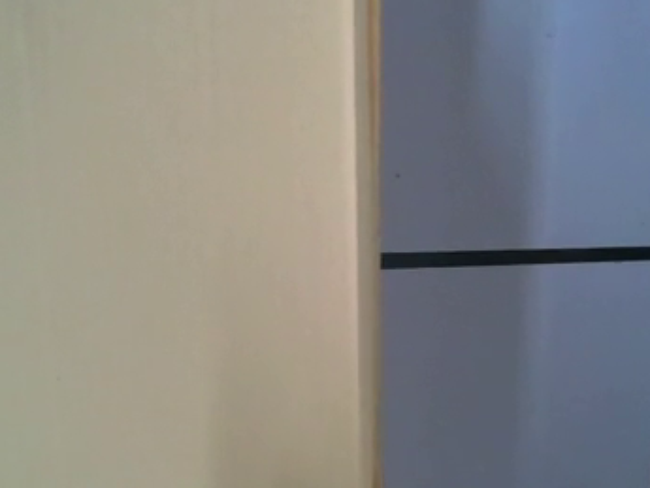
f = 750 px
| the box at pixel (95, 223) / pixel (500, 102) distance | 9.9 centimeters |
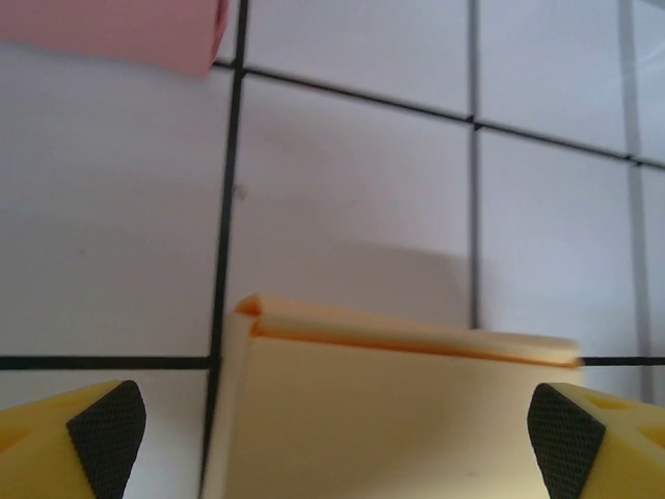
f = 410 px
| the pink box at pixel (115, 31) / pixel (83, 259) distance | 6.6 centimeters |
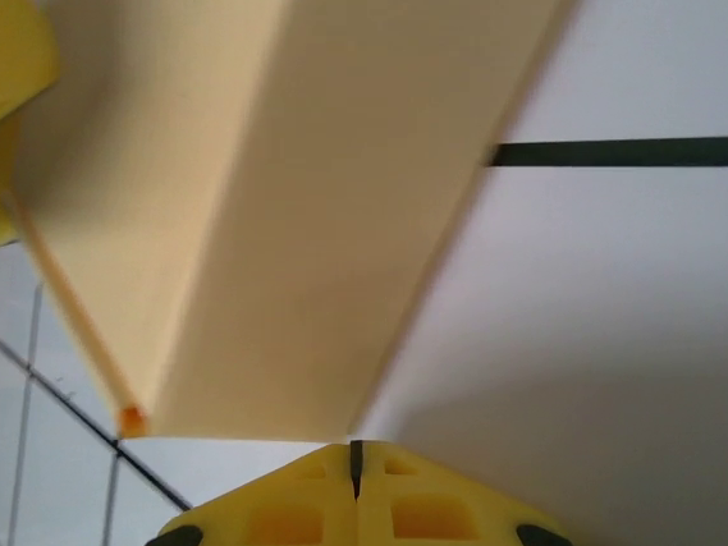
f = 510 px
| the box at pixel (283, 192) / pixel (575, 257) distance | 4.5 centimeters |
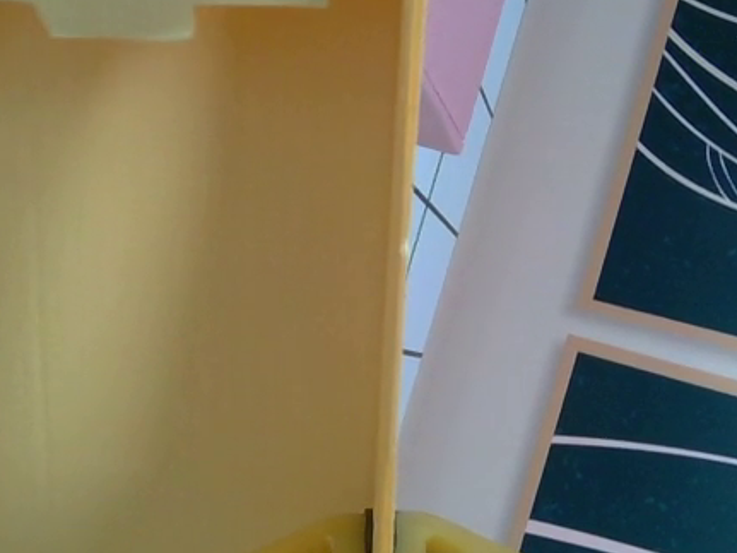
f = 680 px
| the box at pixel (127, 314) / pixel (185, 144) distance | 3.6 centimeters |
